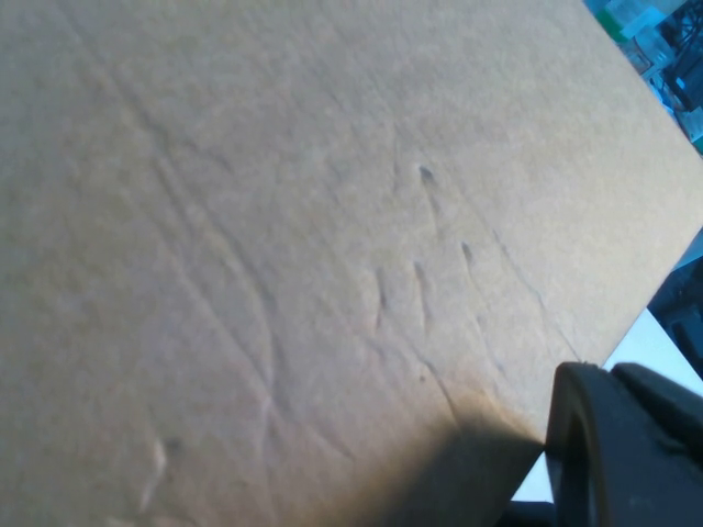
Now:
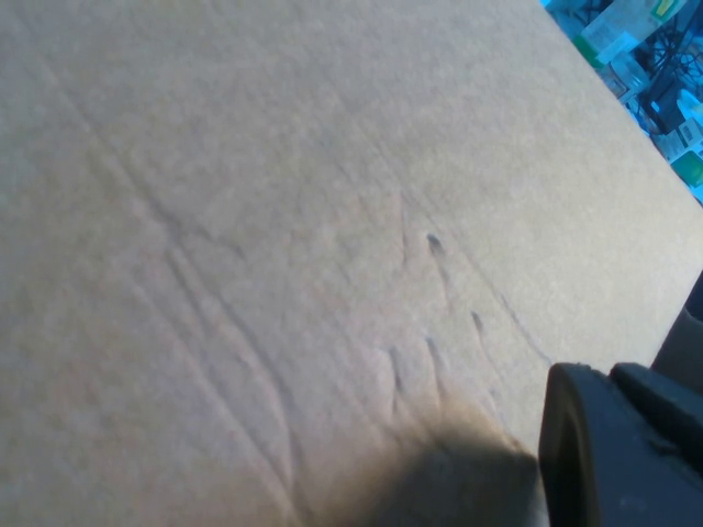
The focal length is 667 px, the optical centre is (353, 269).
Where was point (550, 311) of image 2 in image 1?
[543, 248]
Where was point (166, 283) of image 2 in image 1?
[151, 188]
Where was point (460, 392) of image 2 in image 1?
[446, 315]
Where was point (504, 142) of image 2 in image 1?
[504, 85]
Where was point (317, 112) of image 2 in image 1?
[311, 42]
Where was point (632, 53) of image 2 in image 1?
[658, 28]
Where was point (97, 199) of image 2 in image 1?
[85, 104]
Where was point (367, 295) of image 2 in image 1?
[355, 218]
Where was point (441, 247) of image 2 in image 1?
[433, 179]
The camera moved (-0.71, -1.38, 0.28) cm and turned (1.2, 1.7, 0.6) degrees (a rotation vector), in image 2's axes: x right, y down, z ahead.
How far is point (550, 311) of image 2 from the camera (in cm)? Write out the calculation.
Same point in image 1: (543, 248)
Lens distortion: small
Without the rotation = (543, 248) rotated by (-1.2, -1.7, -0.6) degrees = (522, 260)
Disparity in y = 260 - 311 = -51 px
Pixels from centre = 260 - 269 = -9 px
Depth = (focal length * move down - pixels from centre * move ahead) / disparity = (667 * (-1.38) - (-9) * 0.28) / (-51) = (-920.46 - (-2.52)) / (-51) = -917.94 / (-51) = 18.0 cm
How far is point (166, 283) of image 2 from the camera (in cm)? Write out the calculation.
Same point in image 1: (151, 188)
Lens distortion: small
Without the rotation = (151, 188) rotated by (-1.2, -1.7, -0.6) degrees = (129, 204)
Disparity in y = 204 - 283 = -79 px
Pixels from centre = 204 - 269 = -65 px
Depth = (focal length * move down - pixels from centre * move ahead) / disparity = (667 * (-1.38) - (-65) * 0.28) / (-79) = (-920.46 - (-18.2)) / (-79) = -902.26 / (-79) = 11.4 cm
